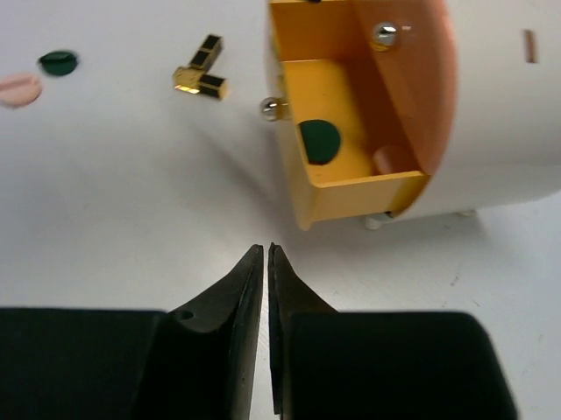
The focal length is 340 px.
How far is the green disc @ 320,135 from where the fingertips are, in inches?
8.9 inches, roughly.
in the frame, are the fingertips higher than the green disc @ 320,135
No.
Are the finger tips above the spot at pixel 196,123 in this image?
No.
